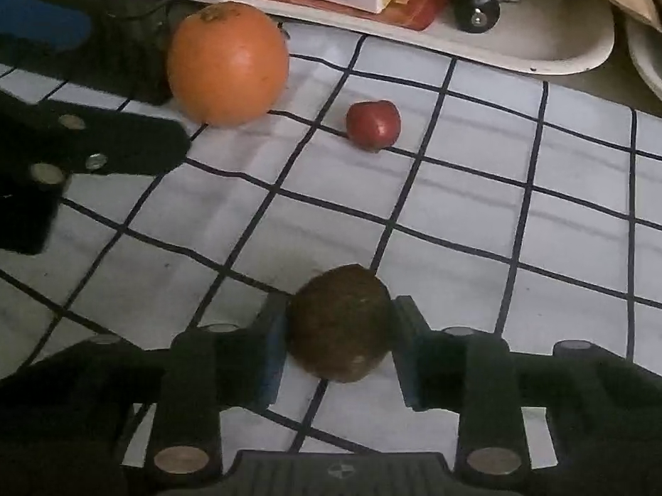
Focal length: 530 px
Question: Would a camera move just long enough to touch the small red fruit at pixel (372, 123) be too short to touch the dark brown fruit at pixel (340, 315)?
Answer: no

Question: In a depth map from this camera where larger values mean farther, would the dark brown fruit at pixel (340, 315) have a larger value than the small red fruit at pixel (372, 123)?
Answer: no

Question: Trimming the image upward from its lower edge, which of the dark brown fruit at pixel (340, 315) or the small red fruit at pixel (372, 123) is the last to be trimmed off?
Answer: the small red fruit

